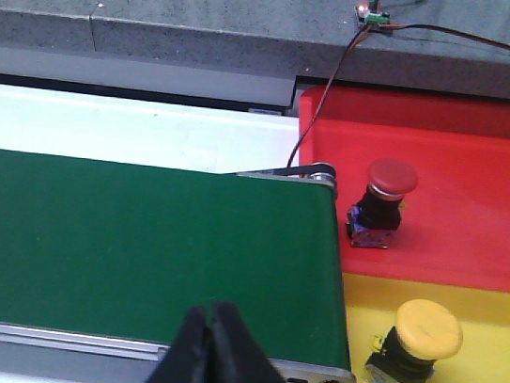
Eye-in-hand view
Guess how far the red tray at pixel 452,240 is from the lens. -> 16.4 inches
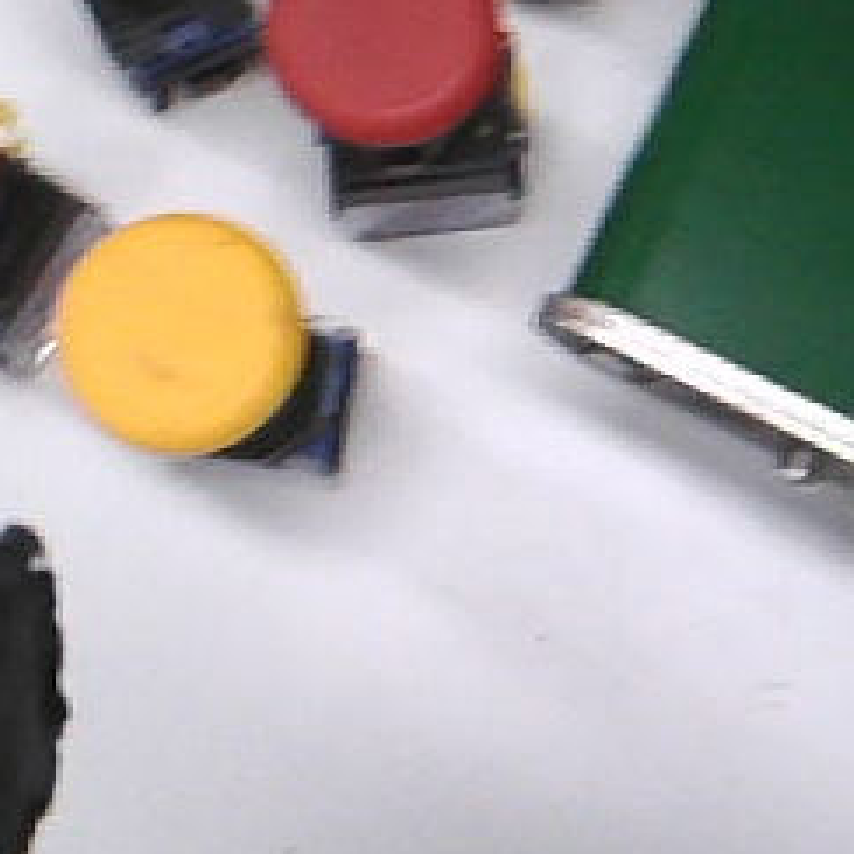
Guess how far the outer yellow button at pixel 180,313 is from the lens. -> 10.2 inches
